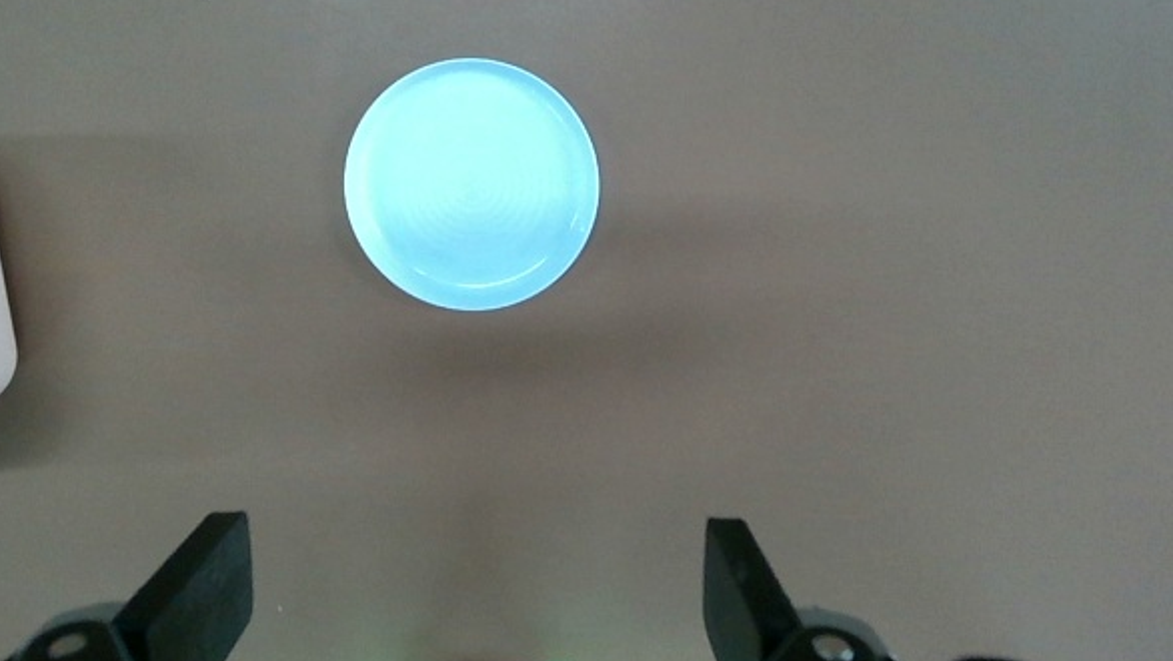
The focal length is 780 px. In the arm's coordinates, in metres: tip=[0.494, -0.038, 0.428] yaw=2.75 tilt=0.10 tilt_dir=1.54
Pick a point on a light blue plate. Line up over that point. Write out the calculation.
Light blue plate: pixel (473, 169)
Where the gripper would land: (497, 216)
Offset right in the image ≈ -0.018 m
Offset up in the image ≈ 0.036 m
Image right, in the arm's axes = (cos(yaw), sin(yaw)) = (cos(2.75), sin(2.75)) = (-0.924, 0.382)
Image up, in the arm's axes = (-sin(yaw), cos(yaw)) = (-0.382, -0.924)
Move = offset right × image right + offset up × image up = -0.018 × (-0.924, 0.382) + 0.036 × (-0.382, -0.924) = (0.003, -0.040) m
Target = tip + move = (0.494, -0.038) + (0.003, -0.040) = (0.497, -0.078) m
Length of the move = √(0.003² + (-0.040)²) = 0.040 m
Lined up already (within 0.02 m)? 0.040 ≥ 0.02, so no
